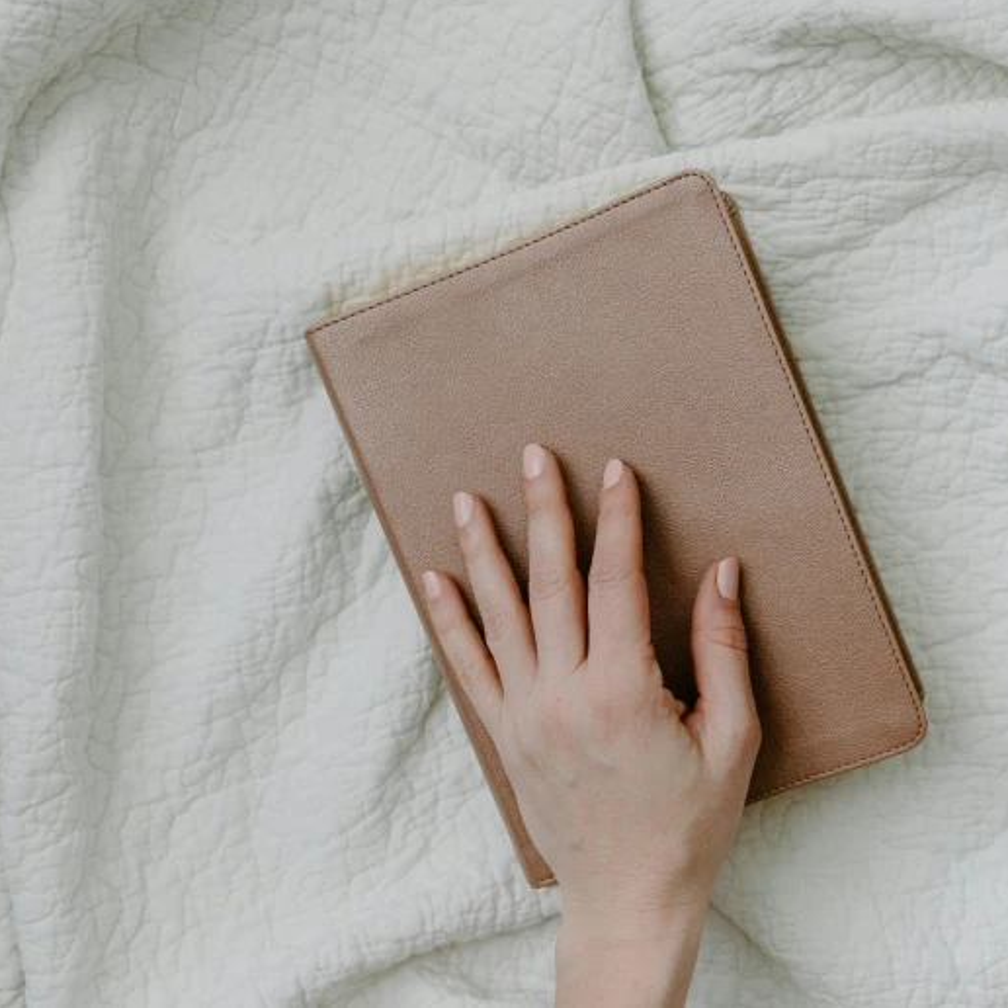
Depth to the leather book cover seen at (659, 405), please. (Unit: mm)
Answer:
612 mm
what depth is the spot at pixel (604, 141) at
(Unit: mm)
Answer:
653 mm
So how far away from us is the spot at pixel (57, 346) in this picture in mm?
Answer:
644 mm
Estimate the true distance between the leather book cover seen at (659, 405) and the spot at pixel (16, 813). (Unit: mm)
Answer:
294 mm
